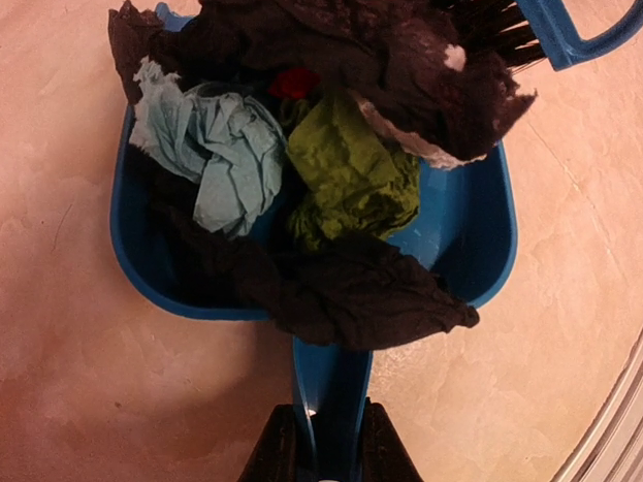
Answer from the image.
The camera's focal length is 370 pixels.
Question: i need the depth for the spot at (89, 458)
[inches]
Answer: 3.6 in, roughly.

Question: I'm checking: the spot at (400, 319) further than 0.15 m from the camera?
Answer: No.

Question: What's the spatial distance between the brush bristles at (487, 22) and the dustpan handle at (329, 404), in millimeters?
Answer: I'd say 110 mm.

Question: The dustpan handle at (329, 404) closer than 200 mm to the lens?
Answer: Yes.

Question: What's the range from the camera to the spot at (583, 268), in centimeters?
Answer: Somewhere near 13.1 cm.

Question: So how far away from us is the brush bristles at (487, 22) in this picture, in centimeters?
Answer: The depth is 8.3 cm.

